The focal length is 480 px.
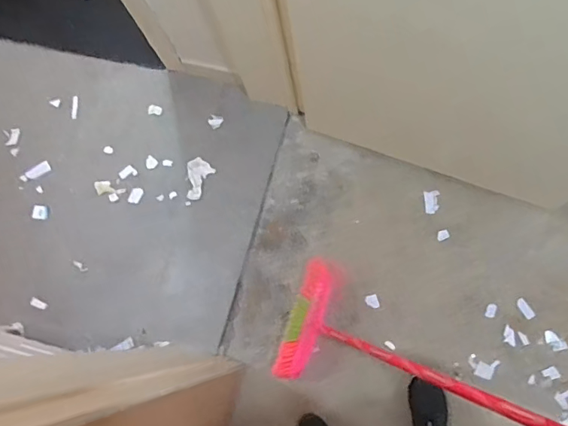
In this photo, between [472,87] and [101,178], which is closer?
[472,87]

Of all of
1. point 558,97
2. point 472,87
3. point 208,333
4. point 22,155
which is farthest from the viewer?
point 22,155

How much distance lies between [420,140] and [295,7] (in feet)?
1.73

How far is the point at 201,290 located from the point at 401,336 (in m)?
0.61

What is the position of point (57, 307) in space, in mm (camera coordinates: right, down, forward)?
(-683, 286, 1498)

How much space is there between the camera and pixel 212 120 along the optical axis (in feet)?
5.15

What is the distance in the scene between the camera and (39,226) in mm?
1556

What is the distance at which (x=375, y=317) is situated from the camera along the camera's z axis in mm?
1392

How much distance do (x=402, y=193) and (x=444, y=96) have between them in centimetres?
31.1

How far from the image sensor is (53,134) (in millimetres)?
1630

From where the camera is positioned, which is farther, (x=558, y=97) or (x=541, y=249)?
(x=541, y=249)

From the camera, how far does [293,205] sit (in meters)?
1.50

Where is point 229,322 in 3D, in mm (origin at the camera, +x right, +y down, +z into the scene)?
(-161, 323, 1432)

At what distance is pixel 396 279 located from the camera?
4.612ft

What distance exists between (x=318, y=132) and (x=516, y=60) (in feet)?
1.98

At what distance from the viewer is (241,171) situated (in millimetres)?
1523

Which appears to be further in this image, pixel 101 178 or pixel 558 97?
pixel 101 178

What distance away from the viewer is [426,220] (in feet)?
4.70

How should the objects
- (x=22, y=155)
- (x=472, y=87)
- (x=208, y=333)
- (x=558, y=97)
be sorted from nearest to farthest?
(x=558, y=97) < (x=472, y=87) < (x=208, y=333) < (x=22, y=155)

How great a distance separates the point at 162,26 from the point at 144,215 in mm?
560

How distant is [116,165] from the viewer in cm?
158.1

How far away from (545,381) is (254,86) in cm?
119.9

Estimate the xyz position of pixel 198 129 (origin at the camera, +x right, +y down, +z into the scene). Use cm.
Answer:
(-27.5, -26.8, 156.5)
